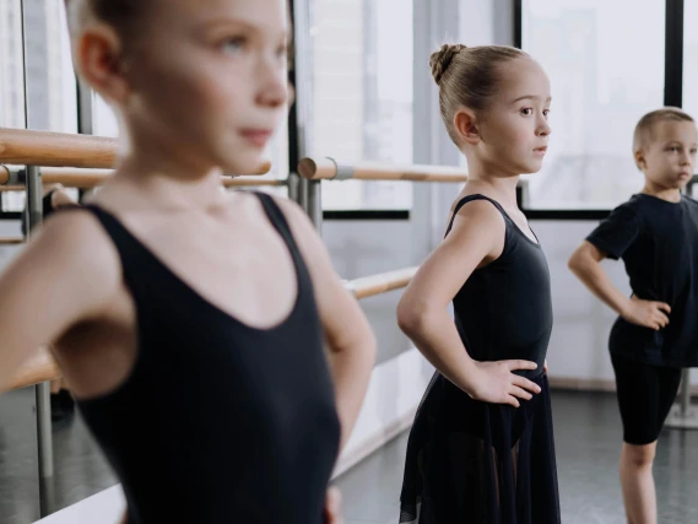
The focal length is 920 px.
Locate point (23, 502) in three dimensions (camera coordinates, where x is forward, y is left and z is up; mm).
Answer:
(2502, 867, -642)

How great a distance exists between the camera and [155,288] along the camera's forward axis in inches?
22.6

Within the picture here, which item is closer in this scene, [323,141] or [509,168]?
[509,168]

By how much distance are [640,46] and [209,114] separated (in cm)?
414

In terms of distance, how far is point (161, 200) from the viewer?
614mm

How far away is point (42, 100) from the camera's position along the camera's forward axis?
4940 millimetres

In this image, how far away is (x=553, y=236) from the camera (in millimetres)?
4439

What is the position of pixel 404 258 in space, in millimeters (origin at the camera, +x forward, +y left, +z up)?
(4766, -286, 19)

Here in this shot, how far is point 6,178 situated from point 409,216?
3131 millimetres

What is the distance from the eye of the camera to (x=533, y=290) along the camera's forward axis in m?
1.36

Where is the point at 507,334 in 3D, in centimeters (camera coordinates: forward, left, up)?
(135, -23, -11)

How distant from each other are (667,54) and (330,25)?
1.81m

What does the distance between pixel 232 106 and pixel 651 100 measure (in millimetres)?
4109

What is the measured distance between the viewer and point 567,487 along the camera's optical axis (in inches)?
111

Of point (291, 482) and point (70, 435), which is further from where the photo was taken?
point (70, 435)

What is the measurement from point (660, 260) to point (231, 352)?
1668mm

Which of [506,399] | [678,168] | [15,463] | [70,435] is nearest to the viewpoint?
[506,399]

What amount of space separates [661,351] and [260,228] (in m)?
1.60

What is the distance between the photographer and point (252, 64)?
595 mm

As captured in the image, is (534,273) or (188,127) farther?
(534,273)

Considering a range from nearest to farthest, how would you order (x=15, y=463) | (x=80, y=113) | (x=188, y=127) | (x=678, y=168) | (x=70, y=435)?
1. (x=188, y=127)
2. (x=678, y=168)
3. (x=15, y=463)
4. (x=70, y=435)
5. (x=80, y=113)

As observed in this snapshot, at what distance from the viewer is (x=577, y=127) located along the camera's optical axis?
4.49 metres

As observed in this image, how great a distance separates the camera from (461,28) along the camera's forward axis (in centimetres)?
408
